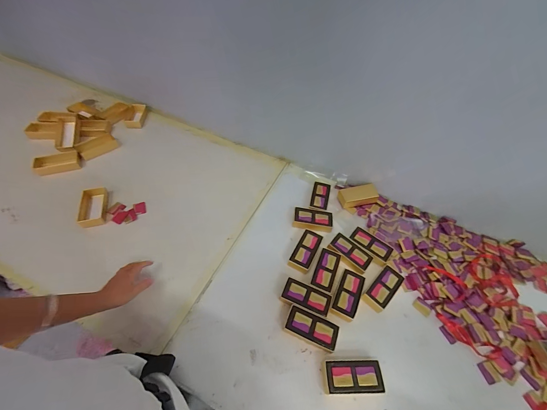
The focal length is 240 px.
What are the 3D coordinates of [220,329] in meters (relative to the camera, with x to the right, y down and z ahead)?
(-0.119, 0.279, 0.547)

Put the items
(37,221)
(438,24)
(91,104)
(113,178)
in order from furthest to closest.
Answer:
1. (91,104)
2. (113,178)
3. (37,221)
4. (438,24)

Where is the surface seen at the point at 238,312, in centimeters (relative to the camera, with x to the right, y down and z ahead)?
(-8.2, 25.2, 57.2)

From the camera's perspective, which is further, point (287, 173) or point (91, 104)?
point (91, 104)

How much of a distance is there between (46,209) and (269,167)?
670 millimetres

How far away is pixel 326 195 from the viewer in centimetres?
77.7

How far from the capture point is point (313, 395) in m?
0.484

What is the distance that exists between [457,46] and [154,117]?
0.961 meters

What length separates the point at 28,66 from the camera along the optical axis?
46.01 inches

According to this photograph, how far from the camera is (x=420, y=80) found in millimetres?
600

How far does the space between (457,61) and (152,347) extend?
36.00 inches

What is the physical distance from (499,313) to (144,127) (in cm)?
122.9

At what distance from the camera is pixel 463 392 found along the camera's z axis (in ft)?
1.675

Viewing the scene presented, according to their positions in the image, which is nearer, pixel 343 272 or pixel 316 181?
pixel 343 272

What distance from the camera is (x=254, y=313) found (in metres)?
0.571

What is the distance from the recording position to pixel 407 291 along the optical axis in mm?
629

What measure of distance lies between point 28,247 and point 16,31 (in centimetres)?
106.5

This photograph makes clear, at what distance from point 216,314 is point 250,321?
0.268 ft

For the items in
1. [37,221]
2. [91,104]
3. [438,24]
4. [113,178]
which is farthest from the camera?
[91,104]

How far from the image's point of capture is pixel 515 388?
51.4cm

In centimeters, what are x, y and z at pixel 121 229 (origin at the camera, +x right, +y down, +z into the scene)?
(-41.7, 6.7, 67.5)

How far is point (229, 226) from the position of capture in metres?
0.727

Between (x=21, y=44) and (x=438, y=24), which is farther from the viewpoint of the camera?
(x=21, y=44)
